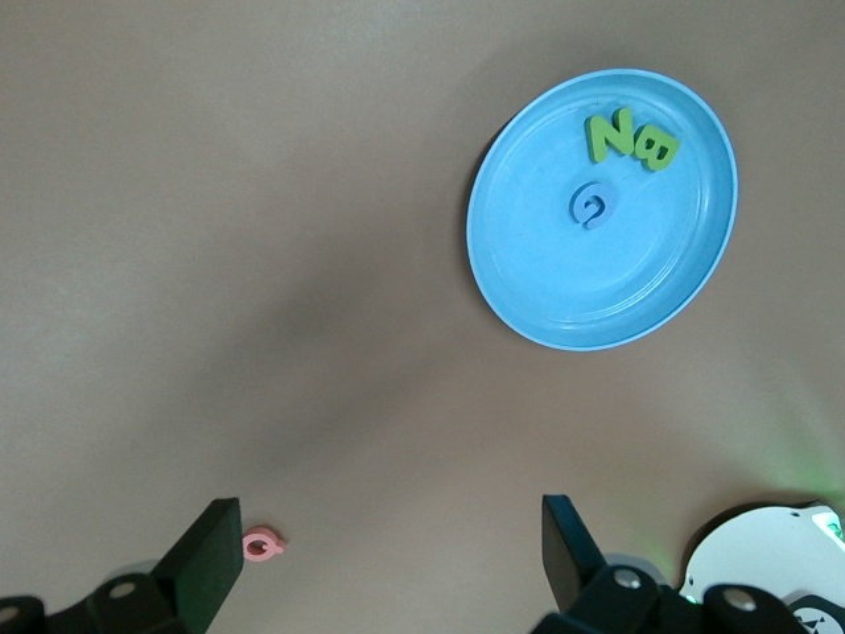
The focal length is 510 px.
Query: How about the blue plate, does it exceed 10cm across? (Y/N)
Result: Y
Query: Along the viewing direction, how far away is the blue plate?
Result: about 38.5cm
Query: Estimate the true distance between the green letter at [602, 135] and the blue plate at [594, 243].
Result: about 7.9cm
